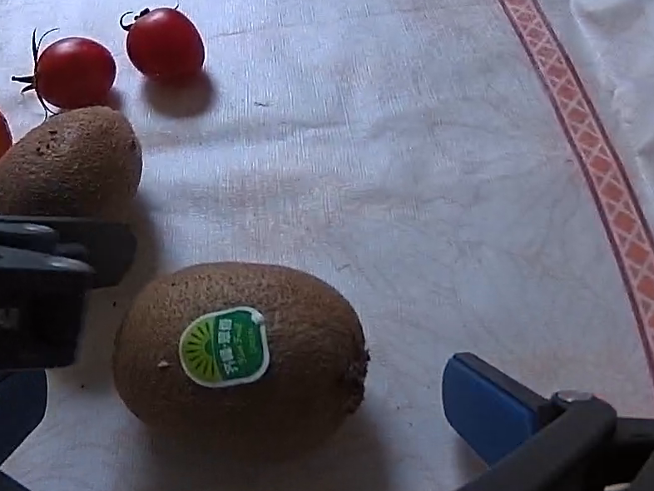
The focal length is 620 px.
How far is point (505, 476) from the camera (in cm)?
6.9
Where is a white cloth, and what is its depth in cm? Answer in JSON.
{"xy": [376, 136], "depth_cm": 21.8}
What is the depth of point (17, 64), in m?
0.291
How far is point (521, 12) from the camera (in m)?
0.246
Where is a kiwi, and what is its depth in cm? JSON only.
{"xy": [293, 404], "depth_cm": 13.4}
